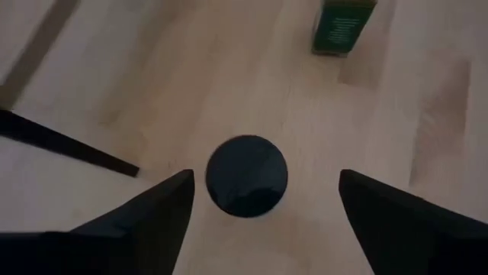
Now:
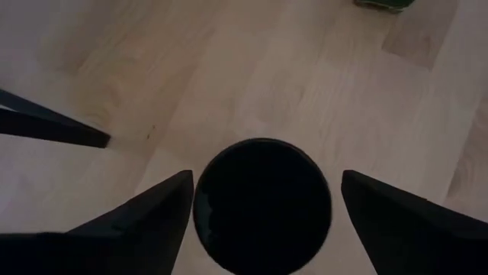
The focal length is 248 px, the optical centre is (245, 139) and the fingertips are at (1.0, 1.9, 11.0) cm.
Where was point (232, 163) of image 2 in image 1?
[227, 155]
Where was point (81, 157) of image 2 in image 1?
[117, 186]
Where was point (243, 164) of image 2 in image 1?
[234, 155]
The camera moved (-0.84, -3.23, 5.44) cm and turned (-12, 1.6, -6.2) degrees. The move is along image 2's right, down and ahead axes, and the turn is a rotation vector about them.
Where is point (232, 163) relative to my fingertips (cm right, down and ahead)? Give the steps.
Same point in image 1: (227, 155)
Lens distortion: small
Corrected for the turn = (227, 155) rotated by (12, -1.6, 6.2) degrees = (221, 100)
Disparity in y = 100 − 163 = -63 px
Pixels from centre = 100 − 139 = -39 px
Depth = (focal length × move down − pixels from centre × move ahead) ÷ disparity = (248 × (-3.23) − (-39) × 5.44) ÷ (-63) = (-801.04 − (-212.16)) ÷ (-63) = -588.88 ÷ (-63) = 9.3 cm
Right of the camera = (x − centre x) × depth ÷ focal length = (232 − 245) × 9.3 ÷ 248 = -0.5 cm
Down from the camera = (y − centre y) × depth ÷ focal length = (163 − 139) × 9.3 ÷ 248 = 0.9 cm
Offset = (right, down, depth) − fingertips = (-0.5, 0.9, 9.3) − (1.0, 1.9, 11.0) = (-1.5, -1.0, -1.7) cm
Between the fingers? maybe
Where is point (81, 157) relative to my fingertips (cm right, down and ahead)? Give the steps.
Same point in image 1: (117, 186)
Lens distortion: small
Corrected for the turn = (117, 186) rotated by (12, -1.6, 6.2) degrees = (108, 119)
Disparity in y = 119 − 157 = -38 px
Pixels from centre = 119 − 139 = -20 px
Depth = (focal length × move down − pixels from centre × move ahead) ÷ disparity = (248 × (-3.23) − (-20) × 5.44) ÷ (-38) = (-801.04 − (-108.8)) ÷ (-38) = -692.24 ÷ (-38) = 18.2 cm
Right of the camera ≈ -12.2 cm
Down from the camera ≈ 1.3 cm
Offset = (right, down, depth) − fingertips = (-12.2, 1.3, 18.2) − (1.0, 1.9, 11.0) = (-13.2, -0.6, 7.2) cm
Between the fingers? no
